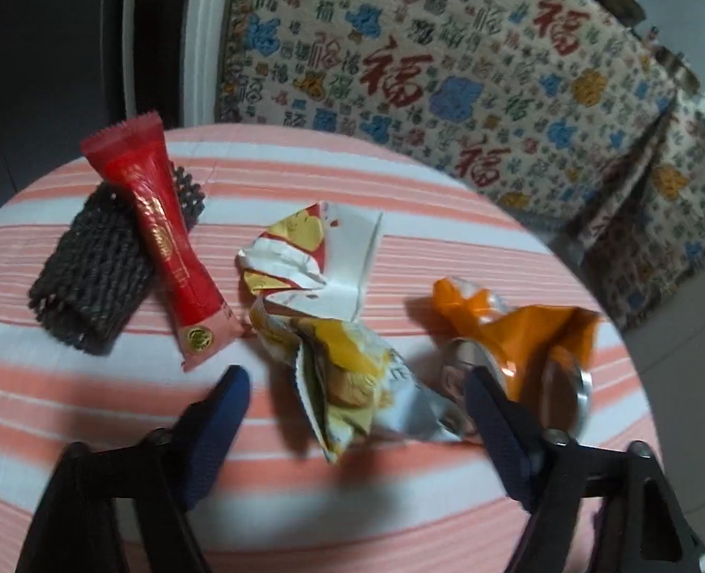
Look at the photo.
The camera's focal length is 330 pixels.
Tell me the distance from the camera to the point at column 282, row 96.
[A] 51.6 centimetres
[B] 27.8 centimetres
[A]
Taking depth into account, what's the distance between the point at column 397, row 20 and the point at column 374, row 535?
[A] 111.9 centimetres
[B] 61.3 centimetres
[C] 204.3 centimetres
[B]
Quick one: depth of the point at column 551, row 310?
[A] 73.6 centimetres
[B] 7.1 centimetres
[C] 15.5 centimetres
[D] 33.8 centimetres
[C]
how far is it the point at column 282, row 96 to the point at column 289, row 508
[A] 59.7 centimetres
[B] 113.8 centimetres
[C] 216.7 centimetres
[D] 412.8 centimetres
[A]
What's the depth to the point at column 374, row 535?
[A] 39.3 centimetres
[B] 22.0 centimetres
[C] 6.9 centimetres
[D] 12.4 centimetres
[D]
Now find how far the point at column 462, row 187 is from the point at column 538, row 88.
[A] 68.1 centimetres
[B] 22.6 centimetres
[C] 118.1 centimetres
[D] 39.2 centimetres
[D]
If I'm looking through this camera, how far away is the point at column 462, row 187?
[A] 32.7 centimetres
[B] 20.0 centimetres
[C] 53.2 centimetres
[A]
Let me know whether the point at column 538, row 88 is farther from the camera than 30 centimetres.
[A] No
[B] Yes
[B]
